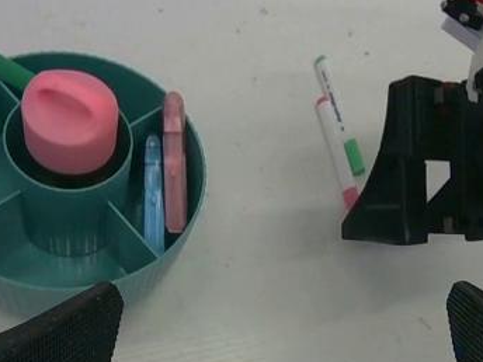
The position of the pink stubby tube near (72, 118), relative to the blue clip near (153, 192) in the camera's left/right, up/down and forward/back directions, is 14mm left, 28mm up and 81mm back.
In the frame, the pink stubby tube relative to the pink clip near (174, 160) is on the left.
